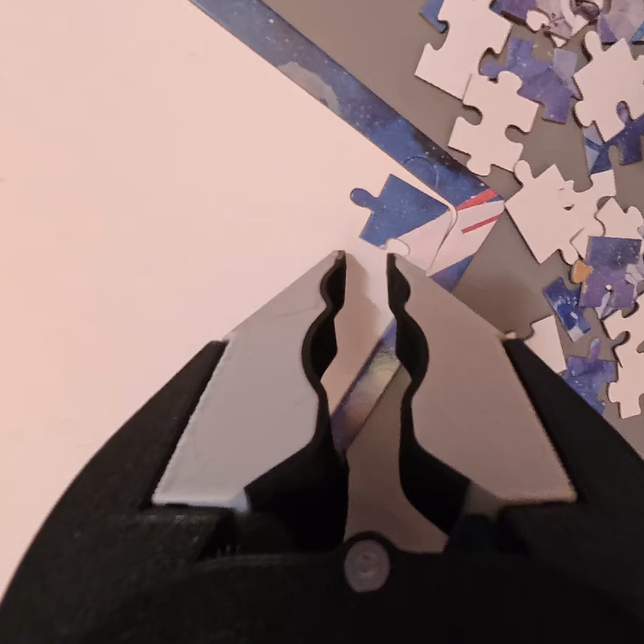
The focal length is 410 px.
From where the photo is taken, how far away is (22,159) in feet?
0.466

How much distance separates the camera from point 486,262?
16.5 cm

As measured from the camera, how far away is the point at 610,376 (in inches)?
7.25

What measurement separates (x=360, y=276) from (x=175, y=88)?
90 mm

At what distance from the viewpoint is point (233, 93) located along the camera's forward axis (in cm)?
14.3

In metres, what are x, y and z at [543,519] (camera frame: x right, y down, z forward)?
(0.033, 0.029, 0.059)

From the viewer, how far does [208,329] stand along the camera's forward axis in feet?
0.525

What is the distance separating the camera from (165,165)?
146 millimetres

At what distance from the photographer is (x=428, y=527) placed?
0.192 metres

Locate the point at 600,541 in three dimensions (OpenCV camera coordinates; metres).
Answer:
(0.039, 0.031, 0.055)

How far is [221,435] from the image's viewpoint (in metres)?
0.076

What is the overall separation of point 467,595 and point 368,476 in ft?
0.450

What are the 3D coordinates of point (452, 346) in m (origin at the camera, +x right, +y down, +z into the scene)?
(0.030, 0.005, 0.090)

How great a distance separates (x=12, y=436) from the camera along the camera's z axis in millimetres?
162
